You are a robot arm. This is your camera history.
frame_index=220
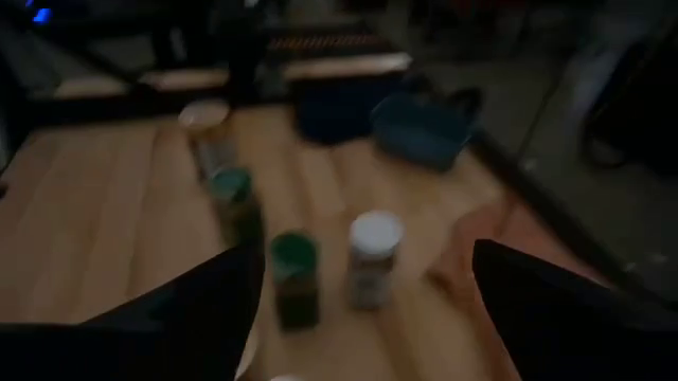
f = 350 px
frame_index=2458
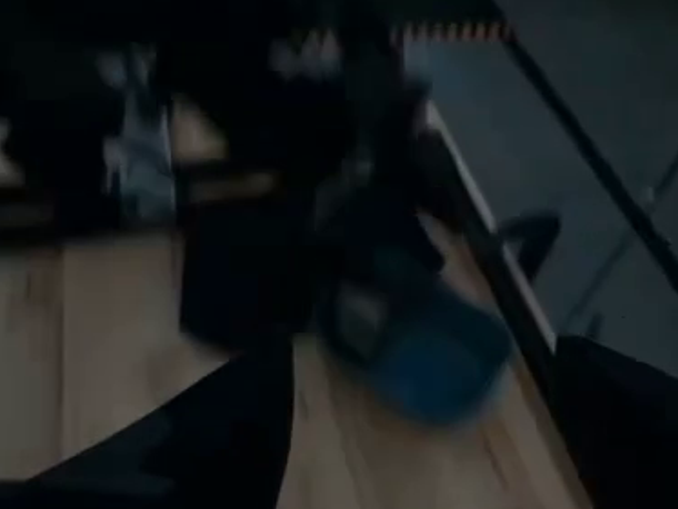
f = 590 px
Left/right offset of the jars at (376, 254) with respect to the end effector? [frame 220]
Around 19mm to the right.
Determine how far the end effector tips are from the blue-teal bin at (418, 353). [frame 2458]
Estimated at 430mm.
